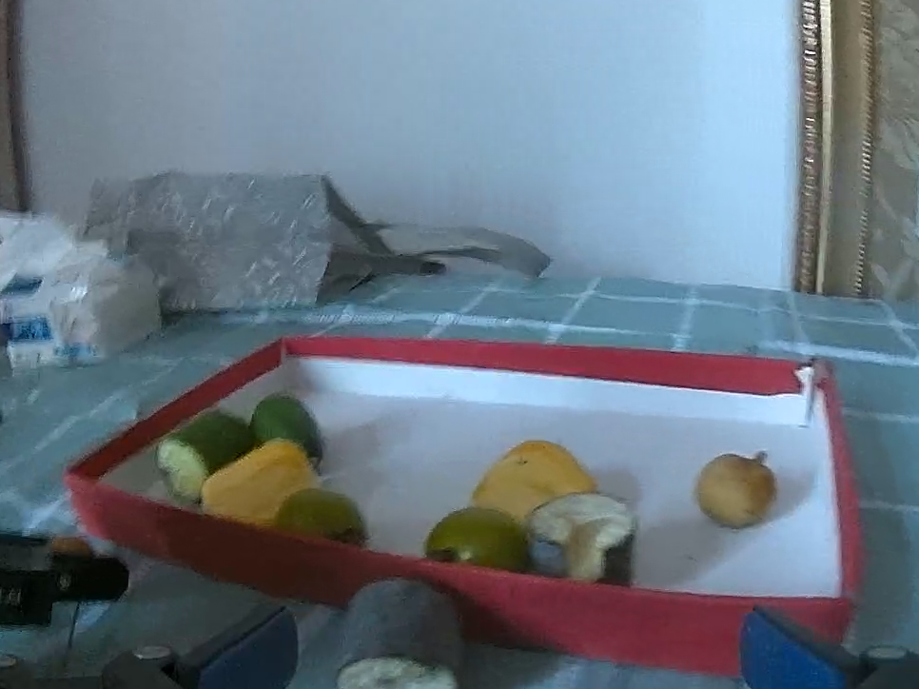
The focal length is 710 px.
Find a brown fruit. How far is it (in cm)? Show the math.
Location: (737, 490)
Opposite edges: (695, 492), (775, 488)
Span in the image = √((775 − 695)² + (492 − 488)²) = 80 px
Physical span ≈ 3.2 cm
Distance from the camera = focal length × physical span ÷ span in the image = 710 × 3.2 ÷ 80 = 28.4 cm
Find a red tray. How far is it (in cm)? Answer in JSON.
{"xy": [415, 417], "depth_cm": 38.4}
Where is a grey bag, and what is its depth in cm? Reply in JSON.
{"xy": [224, 241], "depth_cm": 59.9}
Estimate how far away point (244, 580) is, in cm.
25.3
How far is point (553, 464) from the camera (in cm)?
27.7
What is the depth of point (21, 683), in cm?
7.0
